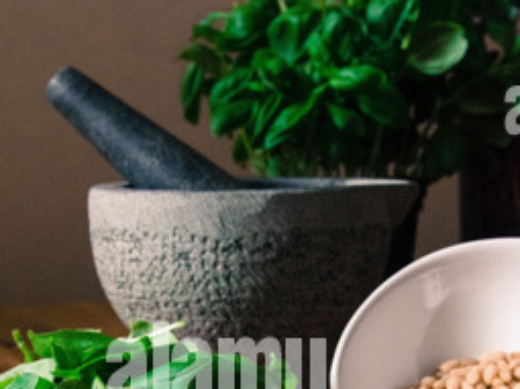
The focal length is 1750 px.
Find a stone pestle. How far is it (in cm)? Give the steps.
Location: (133, 139)
Opposite edges: (47, 84), (229, 190)
Span in the image = √((229 − 47)² + (190 − 84)²) = 211 px
Real span ≈ 9.9 cm
Distance from the camera = focal length × real span / span in the image = 1750 × 9.9 / 211 = 82.1 cm
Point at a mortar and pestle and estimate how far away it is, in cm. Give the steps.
Location: (227, 231)
Opposite edges: (47, 96), (374, 288)
Span in the image = √((374 − 47)² + (288 − 96)²) = 379 px
Real span ≈ 16.6 cm
Distance from the camera = focal length × real span / span in the image = 1750 × 16.6 / 379 = 76.6 cm
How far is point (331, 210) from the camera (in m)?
0.757
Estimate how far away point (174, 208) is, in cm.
75.7
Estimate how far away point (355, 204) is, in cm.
76.3
